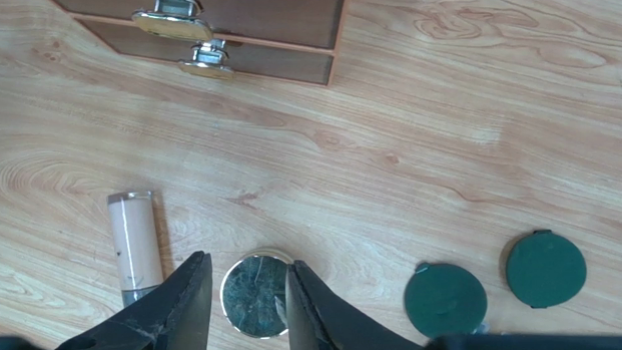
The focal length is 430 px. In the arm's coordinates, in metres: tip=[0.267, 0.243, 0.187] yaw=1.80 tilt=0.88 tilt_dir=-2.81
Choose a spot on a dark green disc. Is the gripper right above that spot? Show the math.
Dark green disc: at (547, 266)
Going straight down, the gripper lands at: (282, 240)
Error right in the image ~ 0.183 m
Error up in the image ~ -0.018 m
Image right, in the arm's axes = (cos(yaw), sin(yaw)) = (cos(1.80), sin(1.80)) = (-0.227, 0.974)
Image up, in the arm's axes = (-sin(yaw), cos(yaw)) = (-0.974, -0.227)
Move = error right * image right + error up * image up = 0.183 * (-0.227, 0.974) + (-0.018) * (-0.974, -0.227) = (-0.024, 0.182) m
New position = tip + move = (0.267, 0.243) + (-0.024, 0.182) = (0.243, 0.425) m
Length of the move = sqrt((-0.024)**2 + 0.182**2) = 0.184 m
Lined up (within 0.02 m)? 0.184 >= 0.02, so no
